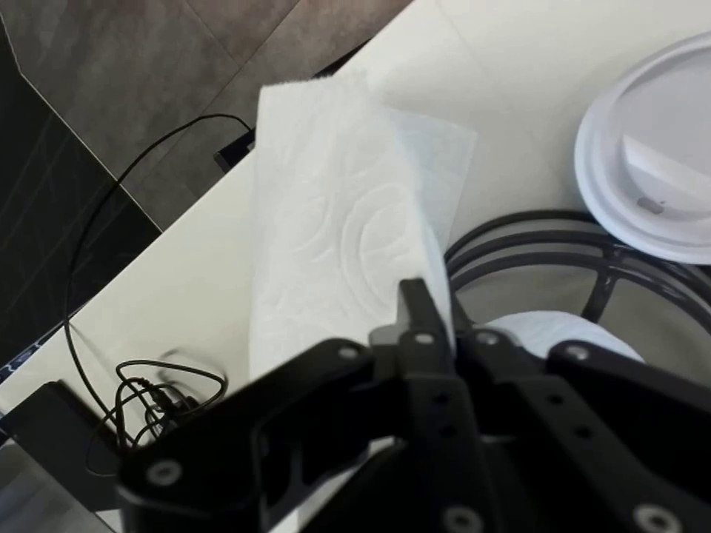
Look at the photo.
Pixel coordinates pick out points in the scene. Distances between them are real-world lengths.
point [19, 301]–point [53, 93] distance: 64 in.
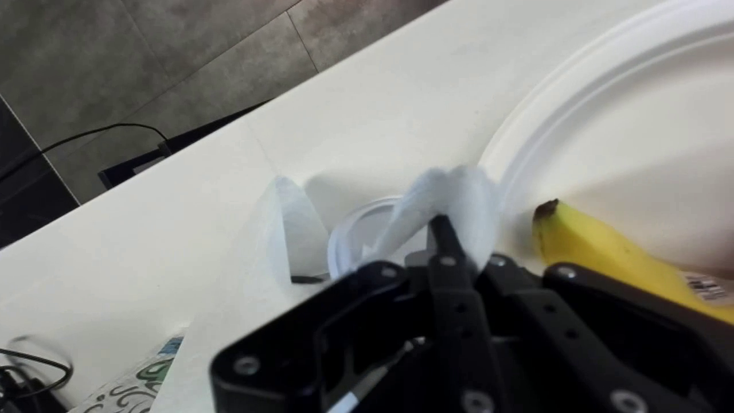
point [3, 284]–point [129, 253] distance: 8 in.
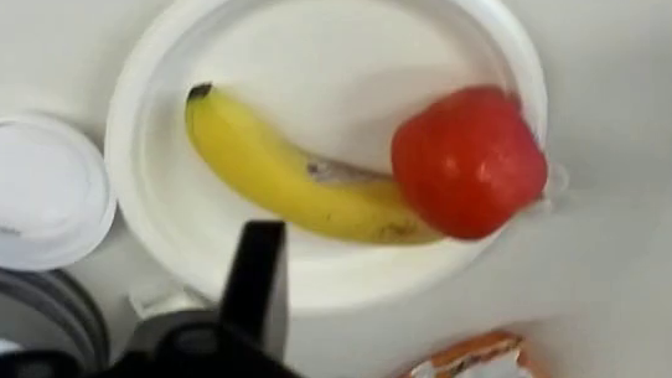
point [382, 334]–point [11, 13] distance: 11 in.
